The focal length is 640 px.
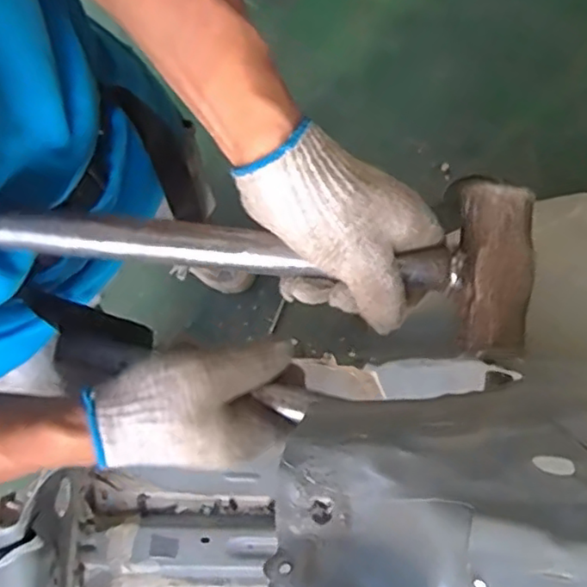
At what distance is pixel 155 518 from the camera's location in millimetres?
838

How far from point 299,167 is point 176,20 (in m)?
0.108

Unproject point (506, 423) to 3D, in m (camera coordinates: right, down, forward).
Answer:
(0.112, 0.069, 0.332)

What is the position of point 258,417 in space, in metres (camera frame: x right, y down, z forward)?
(-0.022, 0.077, 0.399)

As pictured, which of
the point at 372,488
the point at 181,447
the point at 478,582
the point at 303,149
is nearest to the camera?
the point at 478,582

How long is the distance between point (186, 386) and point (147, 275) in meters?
0.982

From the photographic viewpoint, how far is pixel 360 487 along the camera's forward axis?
0.306 meters

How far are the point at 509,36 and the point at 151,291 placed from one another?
997mm

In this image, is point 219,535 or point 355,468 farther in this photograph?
point 219,535

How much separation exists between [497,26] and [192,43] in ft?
4.345

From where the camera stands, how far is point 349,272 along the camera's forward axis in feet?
1.160

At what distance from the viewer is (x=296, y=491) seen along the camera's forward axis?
31.6cm

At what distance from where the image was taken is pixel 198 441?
384mm

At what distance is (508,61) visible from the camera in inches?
57.94

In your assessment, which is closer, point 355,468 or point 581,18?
point 355,468

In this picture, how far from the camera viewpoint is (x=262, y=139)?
0.342 m

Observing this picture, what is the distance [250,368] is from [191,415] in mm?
46

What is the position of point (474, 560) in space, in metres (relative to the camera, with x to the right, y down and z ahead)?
(0.073, 0.108, 0.255)

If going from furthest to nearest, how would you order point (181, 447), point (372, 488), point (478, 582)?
point (181, 447) > point (372, 488) > point (478, 582)

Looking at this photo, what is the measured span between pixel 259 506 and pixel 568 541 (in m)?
0.644

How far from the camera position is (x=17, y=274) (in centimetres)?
39.7

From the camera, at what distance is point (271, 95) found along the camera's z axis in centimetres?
34.3

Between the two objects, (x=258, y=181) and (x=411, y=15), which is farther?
(x=411, y=15)
